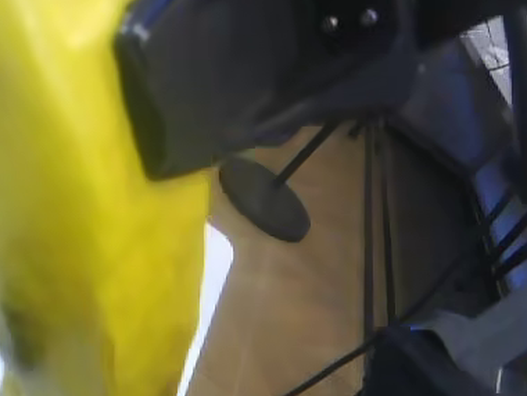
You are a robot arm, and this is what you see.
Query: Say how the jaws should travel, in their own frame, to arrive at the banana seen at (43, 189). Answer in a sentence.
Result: I can touch the banana seen at (43, 189) with my fingertips by moving 2.0 centimetres left, 3.8 centimetres up and 1.0 centimetres back.
